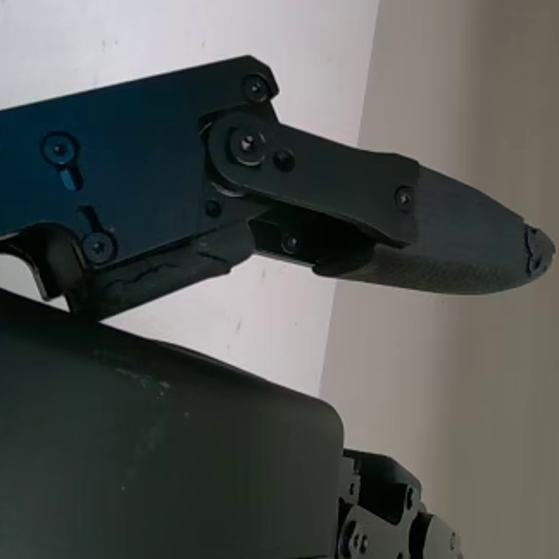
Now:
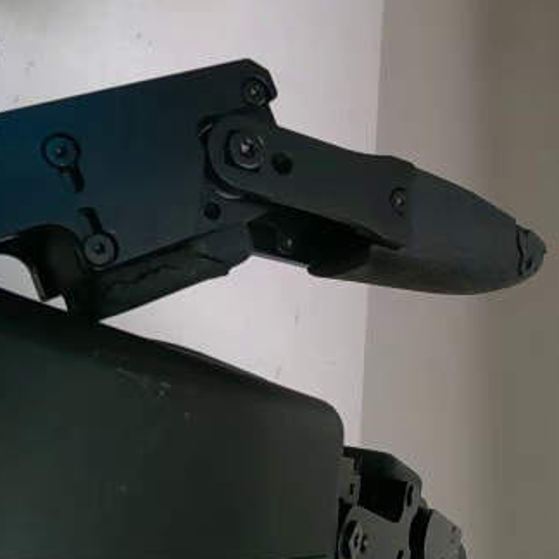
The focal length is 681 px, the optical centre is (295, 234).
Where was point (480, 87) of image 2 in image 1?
[472, 70]
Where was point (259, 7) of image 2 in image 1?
out of view
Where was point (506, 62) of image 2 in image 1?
[501, 49]
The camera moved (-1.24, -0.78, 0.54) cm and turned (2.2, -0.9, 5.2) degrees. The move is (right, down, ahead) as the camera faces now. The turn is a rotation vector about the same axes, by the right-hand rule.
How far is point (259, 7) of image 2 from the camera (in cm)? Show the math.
Match in image 1: out of view, so can't triangulate
Estimated depth ≈ 45.1 cm
